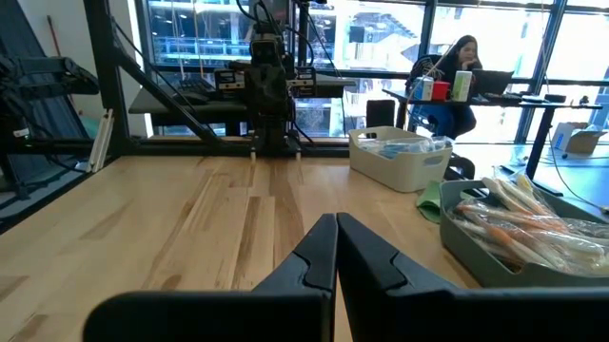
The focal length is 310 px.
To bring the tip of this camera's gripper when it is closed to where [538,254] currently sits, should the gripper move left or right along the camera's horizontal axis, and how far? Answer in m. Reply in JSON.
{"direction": "right", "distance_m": 0.221}

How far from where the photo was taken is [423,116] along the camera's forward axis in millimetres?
3537

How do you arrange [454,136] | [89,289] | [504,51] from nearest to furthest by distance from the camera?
[89,289]
[454,136]
[504,51]

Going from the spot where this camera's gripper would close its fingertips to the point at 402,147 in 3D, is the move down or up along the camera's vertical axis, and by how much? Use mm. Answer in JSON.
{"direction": "up", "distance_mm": 69}

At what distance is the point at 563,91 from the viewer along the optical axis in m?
3.86

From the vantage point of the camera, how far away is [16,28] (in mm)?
2424

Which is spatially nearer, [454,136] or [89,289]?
[89,289]

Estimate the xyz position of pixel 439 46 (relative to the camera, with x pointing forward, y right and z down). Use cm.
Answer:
(375.0, 158.6, -155.1)

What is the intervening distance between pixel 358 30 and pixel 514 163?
233.2 cm

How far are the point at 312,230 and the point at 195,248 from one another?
325 mm

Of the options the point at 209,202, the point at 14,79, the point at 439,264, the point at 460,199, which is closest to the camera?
the point at 439,264

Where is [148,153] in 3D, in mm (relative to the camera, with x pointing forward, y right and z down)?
(704, -370, -44)

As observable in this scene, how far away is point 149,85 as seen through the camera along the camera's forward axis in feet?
2.23

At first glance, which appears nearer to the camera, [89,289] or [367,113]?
[89,289]

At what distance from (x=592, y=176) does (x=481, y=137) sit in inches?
47.23

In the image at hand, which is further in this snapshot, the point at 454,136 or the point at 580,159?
the point at 580,159

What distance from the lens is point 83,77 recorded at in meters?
0.90

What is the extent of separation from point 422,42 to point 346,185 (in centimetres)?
376.8

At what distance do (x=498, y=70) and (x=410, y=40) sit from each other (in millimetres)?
1324

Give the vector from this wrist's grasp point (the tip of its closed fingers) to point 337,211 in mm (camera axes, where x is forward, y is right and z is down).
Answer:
(377, 33, 43)

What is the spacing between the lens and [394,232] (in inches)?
17.28

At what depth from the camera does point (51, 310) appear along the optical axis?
0.28m

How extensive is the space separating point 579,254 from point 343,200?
1.010 ft

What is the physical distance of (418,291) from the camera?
0.06 metres

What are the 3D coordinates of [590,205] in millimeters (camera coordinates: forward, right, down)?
(2510, 2312, 275)

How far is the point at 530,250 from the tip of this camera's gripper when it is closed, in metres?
0.31

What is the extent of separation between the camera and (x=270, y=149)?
0.73 m
